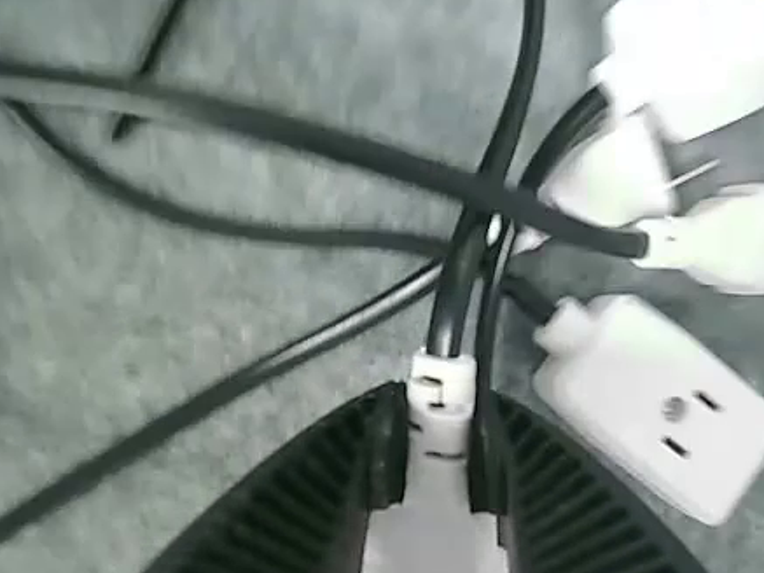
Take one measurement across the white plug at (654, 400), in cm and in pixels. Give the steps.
Physical size ~ 5.7 cm
Endpoints: (551, 320), (754, 478)
Size in pixels = sqrt((754 - 551)**2 + (478 - 320)**2) = 257 px
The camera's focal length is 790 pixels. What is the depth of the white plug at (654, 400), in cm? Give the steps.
Distance from the camera = focal length * physical size / size in pixels = 790 * 5.7 / 257 = 17.5 cm
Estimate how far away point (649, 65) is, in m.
0.15
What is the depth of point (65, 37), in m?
0.16
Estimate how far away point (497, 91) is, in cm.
17.1
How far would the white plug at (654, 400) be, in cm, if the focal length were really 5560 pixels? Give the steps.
Distance from the camera = focal length * physical size / size in pixels = 5560 * 5.7 / 257 = 123.3 cm
